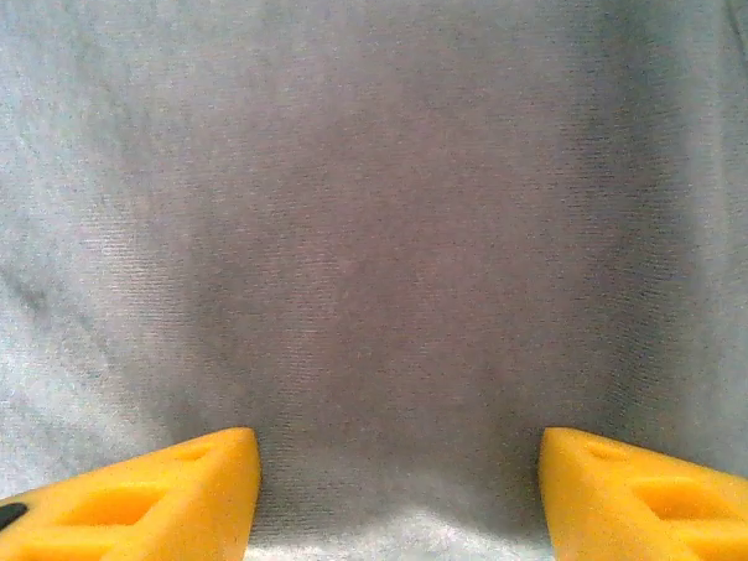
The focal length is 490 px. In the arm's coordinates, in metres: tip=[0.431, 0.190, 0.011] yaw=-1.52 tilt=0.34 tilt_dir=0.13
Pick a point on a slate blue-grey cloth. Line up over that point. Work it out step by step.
Slate blue-grey cloth: at (403, 219)
Where the gripper would land: (399, 451)
Gap right in the image ≈ 0.000 m
Gap up in the image ≈ 0.045 m
Image right, in the arm's axes = (cos(yaw), sin(yaw)) = (cos(-1.52), sin(-1.52)) = (0.051, -0.999)
Image up, in the arm's axes = (-sin(yaw), cos(yaw)) = (0.999, 0.051)
Move = gap right × image right + gap up × image up = 0.000 × (0.051, -0.999) + 0.045 × (0.999, 0.051) = (0.045, 0.002) m
Goal = tip + move = (0.431, 0.190) + (0.045, 0.002) = (0.476, 0.192) m
Distance to move = √(0.045² + 0.002²) = 0.045 m
Already lined up (within 0.02 m)? 0.045 ≥ 0.02, so no
